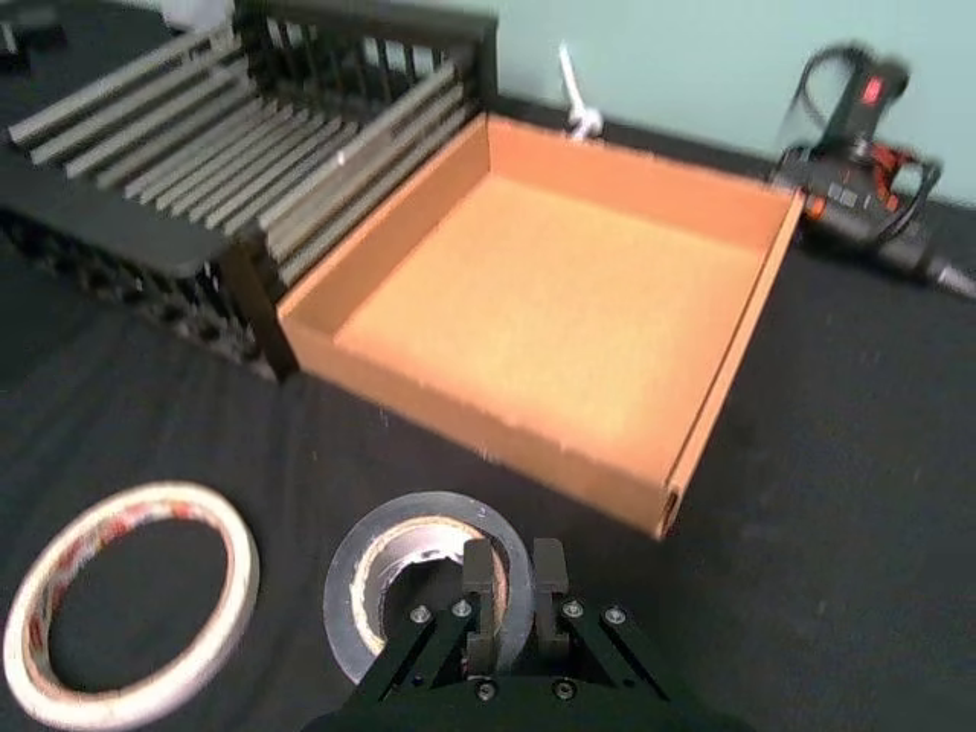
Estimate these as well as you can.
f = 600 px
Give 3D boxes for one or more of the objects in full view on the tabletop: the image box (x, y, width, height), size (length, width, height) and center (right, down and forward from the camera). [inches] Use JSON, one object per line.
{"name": "brown cardboard box", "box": [279, 117, 522, 420], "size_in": [8.1, 7.9, 1.5], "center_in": [1.3, -1.8, 12.5]}

